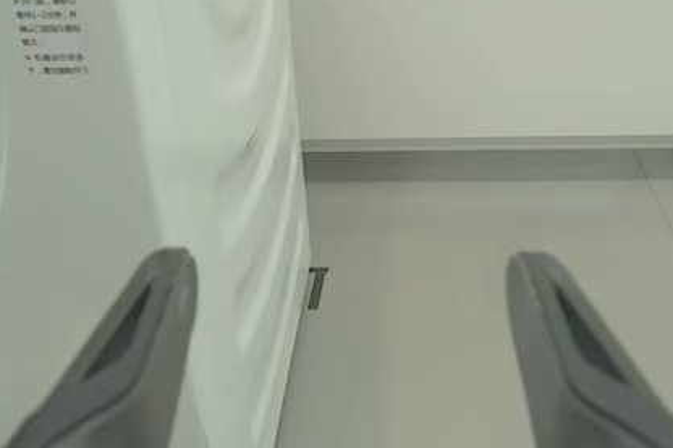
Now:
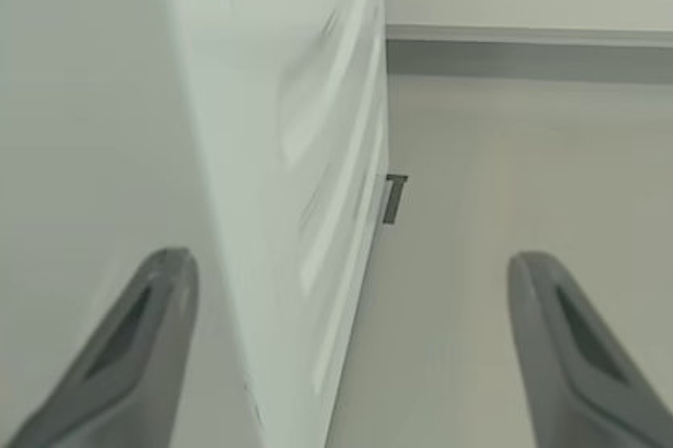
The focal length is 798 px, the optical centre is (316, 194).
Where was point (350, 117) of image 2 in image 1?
[274, 214]
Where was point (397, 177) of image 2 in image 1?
[319, 269]
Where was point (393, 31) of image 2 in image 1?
[310, 145]
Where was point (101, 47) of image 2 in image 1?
[90, 161]
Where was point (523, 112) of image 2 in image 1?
[426, 209]
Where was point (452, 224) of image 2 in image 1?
[368, 306]
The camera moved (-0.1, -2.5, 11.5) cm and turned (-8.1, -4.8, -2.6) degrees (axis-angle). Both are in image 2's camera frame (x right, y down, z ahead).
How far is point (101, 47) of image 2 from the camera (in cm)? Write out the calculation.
Match in image 1: (90, 161)
Lens distortion: small
With the camera's turn undone = (90, 161) rotated by (8.1, 4.8, 2.6) degrees = (162, 40)
Parallax in x = 162 - 101 = 61 px
Pixels from centre = 162 - 316 = -154 px
Depth = (focal length * move right - pixels from centre * move ahead) / parallax = (798 * (-0.1) - (-154) * 11.5) / 61 = (-79.8 - (-1771)) / 61 = 1691.2 / 61 = 27.7 cm
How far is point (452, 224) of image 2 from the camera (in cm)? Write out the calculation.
Match in image 1: (368, 306)
Lens distortion: small
With the camera's turn undone = (368, 306) rotated by (8.1, 4.8, 2.6) degrees = (432, 197)
Parallax in y = 197 - 224 = -27 px
Pixels from centre = 197 - 194 = 3 px
Depth = (focal length * move down - pixels from centre * move ahead) / parallax = (798 * (-2.5) - 3 * 11.5) / (-27) = (-1995 - 34.5) / (-27) = -2029.5 / (-27) = 75.2 cm
